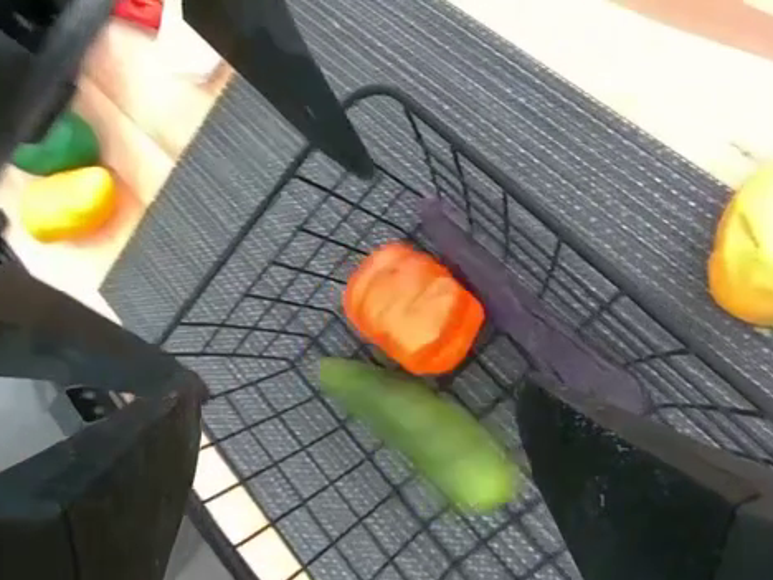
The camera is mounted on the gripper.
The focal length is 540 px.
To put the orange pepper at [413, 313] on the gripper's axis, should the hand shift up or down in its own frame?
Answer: down
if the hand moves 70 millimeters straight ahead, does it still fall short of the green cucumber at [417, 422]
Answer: Yes.
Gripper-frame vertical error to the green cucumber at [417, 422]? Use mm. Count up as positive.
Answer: -99
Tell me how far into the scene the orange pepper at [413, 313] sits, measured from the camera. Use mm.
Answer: 291
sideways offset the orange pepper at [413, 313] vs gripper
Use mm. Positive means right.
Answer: 42
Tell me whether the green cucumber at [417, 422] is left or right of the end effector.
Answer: right
